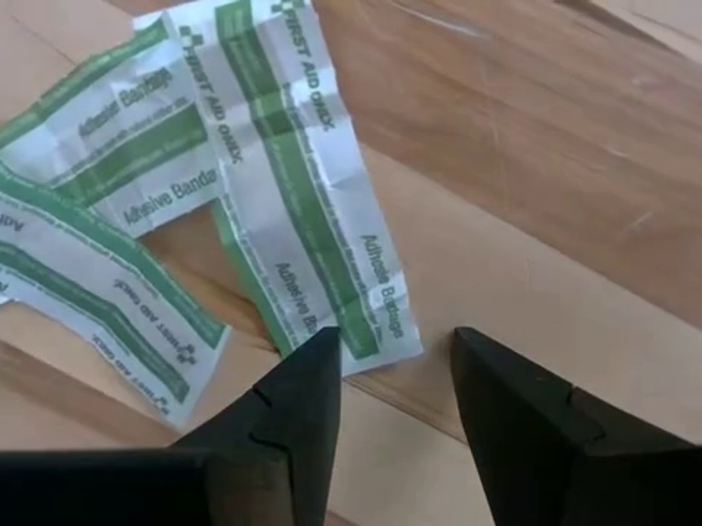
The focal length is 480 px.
I'd like the distance from the camera to the spot at pixel 211,62.
9.8 centimetres.
From this vantage point, how far off is the spot at pixel 588,173?
9.6 centimetres.
What's the camera depth reading for the spot at pixel 179,78?
10.0 centimetres.
Length of the straight line joining the spot at pixel 515,216 and the spot at pixel 179,78?
7.7 centimetres.
How far is the spot at pixel 515,216 from me, looking through this camera?
10.0 centimetres.
Quick one: depth of the spot at pixel 676,361?
10.4 centimetres.
